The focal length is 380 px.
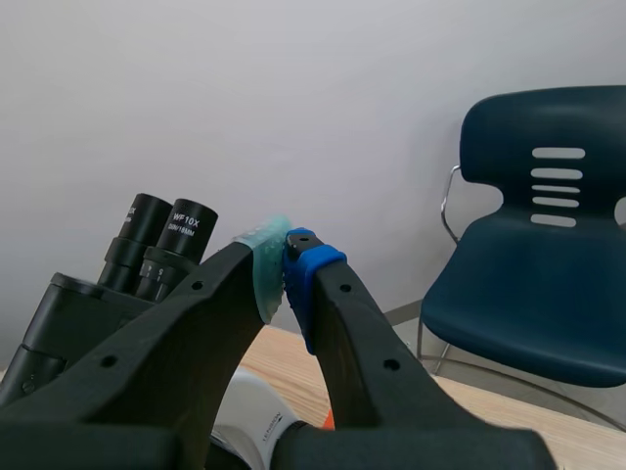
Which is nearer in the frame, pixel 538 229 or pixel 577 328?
pixel 577 328

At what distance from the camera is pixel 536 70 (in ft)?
3.43

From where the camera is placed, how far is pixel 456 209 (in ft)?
3.85

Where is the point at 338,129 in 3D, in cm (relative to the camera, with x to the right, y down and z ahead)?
(5.3, -27.8, 103.1)

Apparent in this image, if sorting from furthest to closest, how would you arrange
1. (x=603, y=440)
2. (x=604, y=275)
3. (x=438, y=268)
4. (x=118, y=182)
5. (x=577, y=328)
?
(x=438, y=268) > (x=118, y=182) > (x=604, y=275) > (x=577, y=328) > (x=603, y=440)

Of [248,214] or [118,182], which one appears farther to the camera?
[248,214]

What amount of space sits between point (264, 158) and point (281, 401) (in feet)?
2.60

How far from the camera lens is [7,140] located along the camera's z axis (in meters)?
0.88

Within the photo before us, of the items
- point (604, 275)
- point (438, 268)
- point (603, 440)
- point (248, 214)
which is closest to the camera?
point (603, 440)

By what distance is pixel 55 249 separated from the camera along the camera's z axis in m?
1.06

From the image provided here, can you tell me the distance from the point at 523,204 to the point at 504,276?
25.3 cm

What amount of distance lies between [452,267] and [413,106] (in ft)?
1.49

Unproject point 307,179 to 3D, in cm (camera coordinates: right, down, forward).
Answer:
(-3.3, -15.2, 109.3)

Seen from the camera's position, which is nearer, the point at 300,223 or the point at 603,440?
the point at 603,440

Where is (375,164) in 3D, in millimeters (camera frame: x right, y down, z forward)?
(162, -200, 1109)

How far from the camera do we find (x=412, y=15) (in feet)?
2.99

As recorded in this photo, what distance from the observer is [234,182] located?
3.465 ft

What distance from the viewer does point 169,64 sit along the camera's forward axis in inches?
33.89

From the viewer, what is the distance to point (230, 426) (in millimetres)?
283

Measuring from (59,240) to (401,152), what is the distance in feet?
3.25

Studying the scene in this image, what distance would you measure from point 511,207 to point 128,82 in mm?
1060

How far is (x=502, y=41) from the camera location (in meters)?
0.99

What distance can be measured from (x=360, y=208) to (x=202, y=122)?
0.52 m
